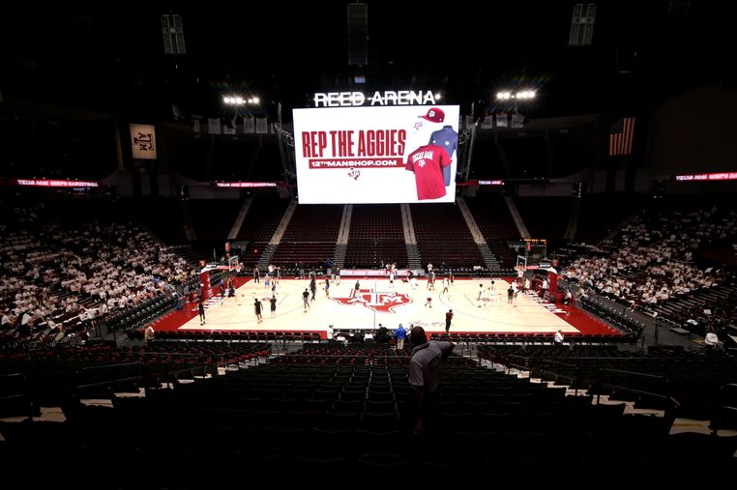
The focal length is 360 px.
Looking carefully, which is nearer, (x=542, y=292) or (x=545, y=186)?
(x=542, y=292)

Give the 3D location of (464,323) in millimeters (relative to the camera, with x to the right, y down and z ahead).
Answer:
(5847, 4768, 21734)

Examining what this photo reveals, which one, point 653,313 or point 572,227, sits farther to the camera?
point 572,227

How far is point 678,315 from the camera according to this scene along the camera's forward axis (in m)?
21.2

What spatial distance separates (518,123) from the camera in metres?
30.3

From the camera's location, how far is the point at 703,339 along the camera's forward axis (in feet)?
62.1

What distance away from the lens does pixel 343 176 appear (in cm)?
2839

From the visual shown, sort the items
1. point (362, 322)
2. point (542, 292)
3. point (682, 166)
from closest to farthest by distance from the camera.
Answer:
point (362, 322)
point (542, 292)
point (682, 166)

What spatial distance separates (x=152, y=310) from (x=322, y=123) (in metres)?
17.6

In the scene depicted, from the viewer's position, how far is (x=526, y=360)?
13.4m

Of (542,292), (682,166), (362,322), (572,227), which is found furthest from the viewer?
(572,227)

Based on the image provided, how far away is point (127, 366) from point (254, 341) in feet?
27.1

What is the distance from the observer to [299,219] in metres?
43.6

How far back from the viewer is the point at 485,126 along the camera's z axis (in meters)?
31.0

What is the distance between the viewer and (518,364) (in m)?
13.3

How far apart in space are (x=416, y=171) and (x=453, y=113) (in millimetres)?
4896

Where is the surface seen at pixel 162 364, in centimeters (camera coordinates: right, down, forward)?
(-611, 355, 1046)

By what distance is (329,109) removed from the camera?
26675mm

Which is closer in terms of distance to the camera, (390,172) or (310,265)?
(390,172)

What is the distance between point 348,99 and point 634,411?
27.6m

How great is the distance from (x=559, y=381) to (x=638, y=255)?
25.9 m

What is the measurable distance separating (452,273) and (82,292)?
2946 cm

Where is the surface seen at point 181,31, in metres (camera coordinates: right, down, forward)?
(-7.60, -8.68, 14.51)
